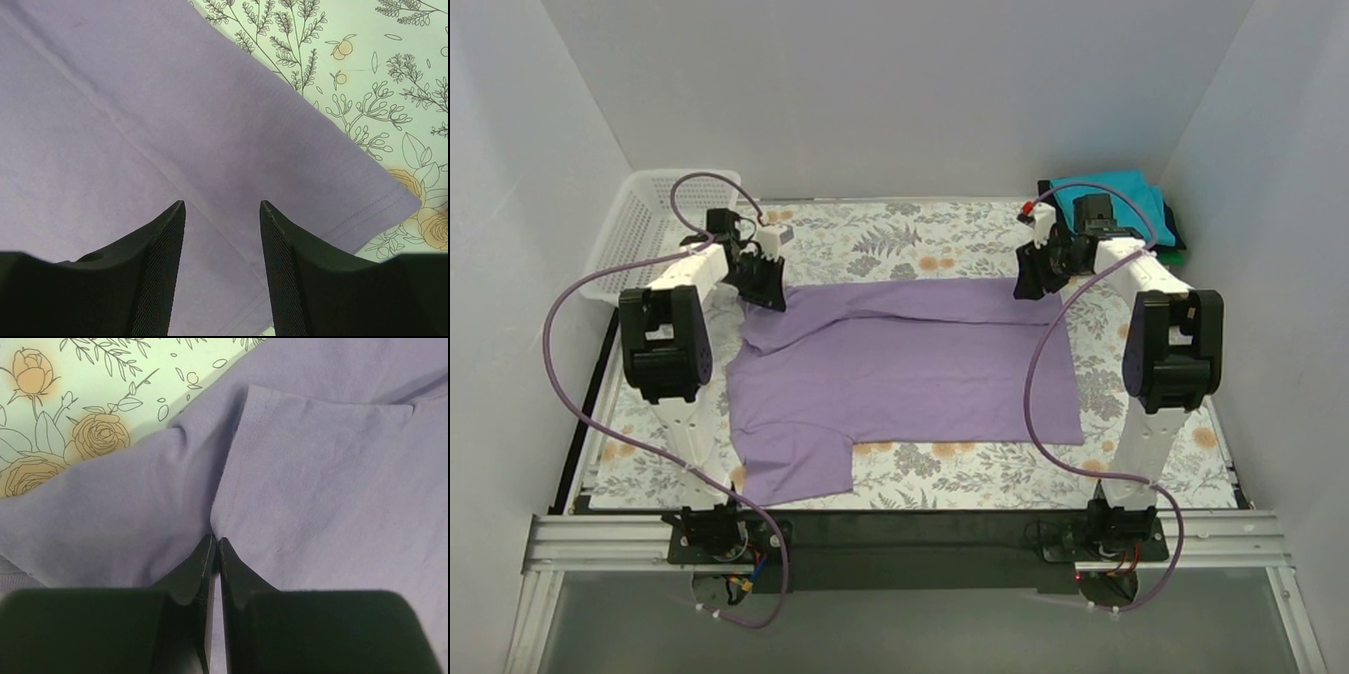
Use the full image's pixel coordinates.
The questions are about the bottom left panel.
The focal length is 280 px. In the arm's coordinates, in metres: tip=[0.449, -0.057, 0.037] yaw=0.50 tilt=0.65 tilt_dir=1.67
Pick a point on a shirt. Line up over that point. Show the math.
Shirt: at (294, 478)
Spot straight below the gripper: (209, 532)
Offset right in the image: about 0.054 m
Offset up in the image: about 0.030 m
Image right, in the arm's axes = (cos(yaw), sin(yaw)) = (cos(0.50), sin(0.50)) = (0.878, 0.479)
Image up, in the arm's axes = (-sin(yaw), cos(yaw)) = (-0.479, 0.878)
Move = offset right * image right + offset up * image up = 0.054 * (0.878, 0.479) + 0.030 * (-0.479, 0.878) = (0.033, 0.052) m
New position = tip + move = (0.449, -0.057) + (0.033, 0.052) = (0.482, -0.005) m
Length of the move = sqrt(0.033^2 + 0.052^2) = 0.062 m
Lined up to begin with (within 0.02 m)? 0.062 >= 0.02, so no
